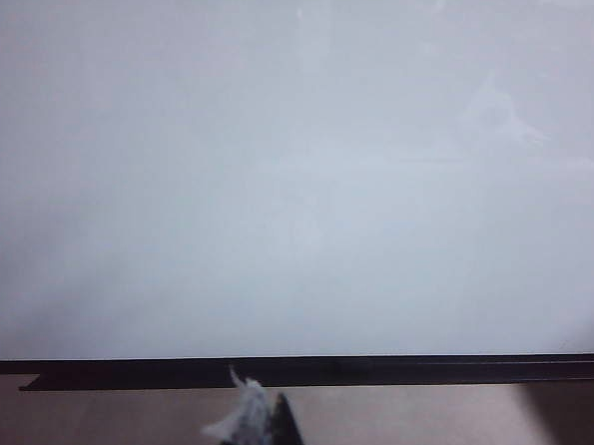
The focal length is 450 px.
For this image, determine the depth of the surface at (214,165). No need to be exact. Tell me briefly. Around 39 centimeters.
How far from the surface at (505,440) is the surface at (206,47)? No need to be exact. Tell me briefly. Around 125 centimeters, point to point.
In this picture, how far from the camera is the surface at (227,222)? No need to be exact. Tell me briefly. 41 centimeters or so.
